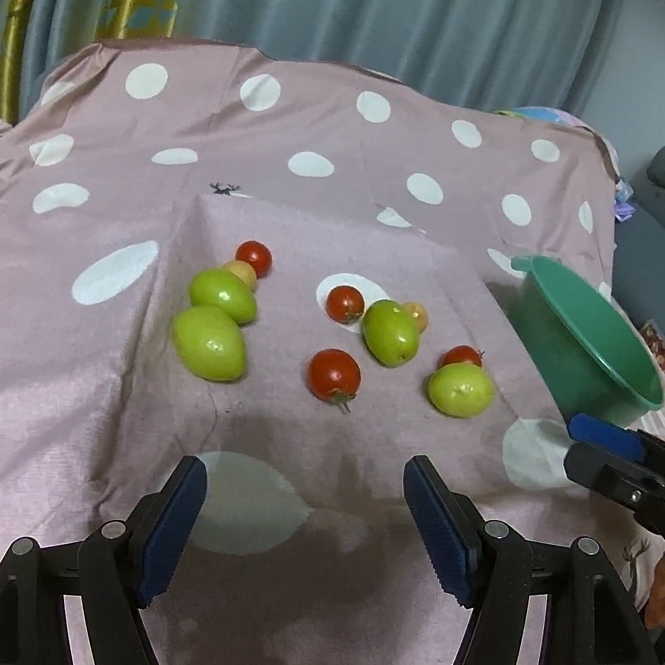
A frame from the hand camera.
the large dark tomato @ (345, 304) grasp width: 0.028 m.
depth reading for the green bowl @ (596, 367): 0.191 m.
measured distance the dark red tomato @ (255, 254) to the green bowl @ (596, 367): 0.275 m.
